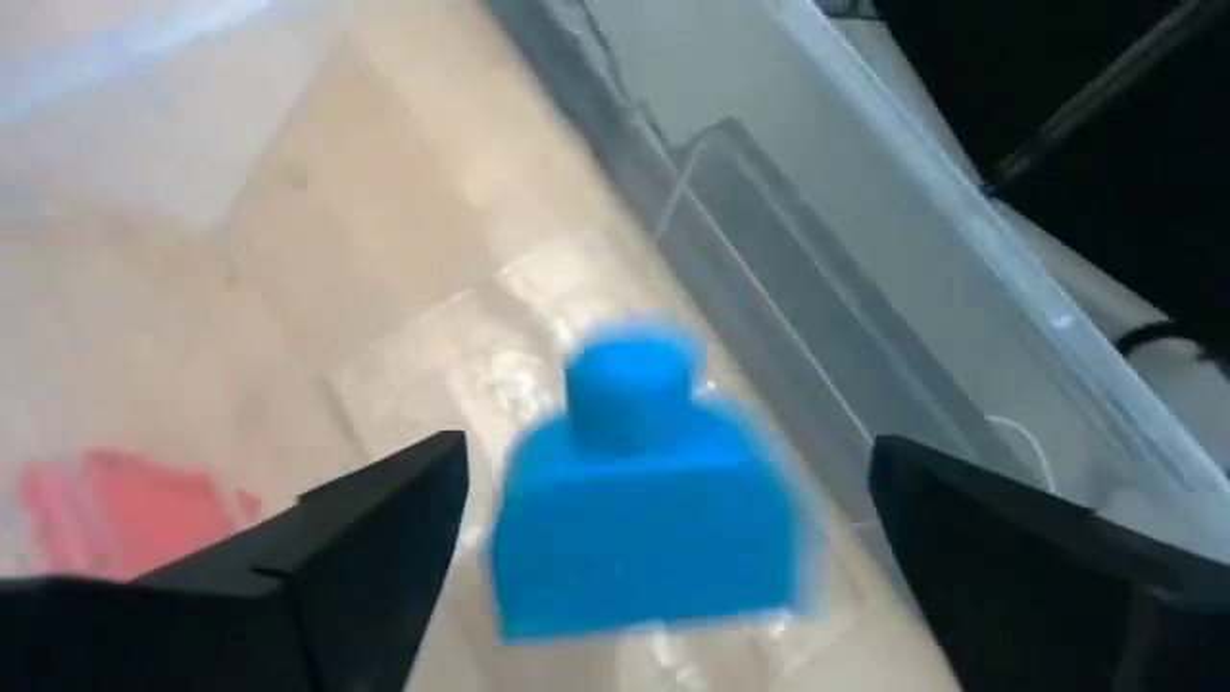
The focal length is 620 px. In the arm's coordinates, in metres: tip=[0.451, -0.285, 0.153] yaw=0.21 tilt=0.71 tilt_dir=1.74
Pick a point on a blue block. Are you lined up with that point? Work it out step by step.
Blue block: at (644, 498)
Where the gripper would land if it went straight down: (679, 454)
Gap right in the image ≈ -0.006 m
Gap up in the image ≈ -0.008 m
Image right, in the arm's axes = (cos(yaw), sin(yaw)) = (cos(0.21), sin(0.21)) = (0.978, 0.208)
Image up, in the arm's axes = (-sin(yaw), cos(yaw)) = (-0.208, 0.978)
Move = gap right × image right + gap up × image up = -0.006 × (0.978, 0.208) + (-0.008) × (-0.208, 0.978) = (-0.004, -0.009) m
New position = tip + move = (0.451, -0.285) + (-0.004, -0.009) = (0.447, -0.294) m
Length of the move = √((-0.004)² + (-0.009)²) = 0.010 m
Lined up (within 0.02 m)? 0.010 < 0.02, so yes
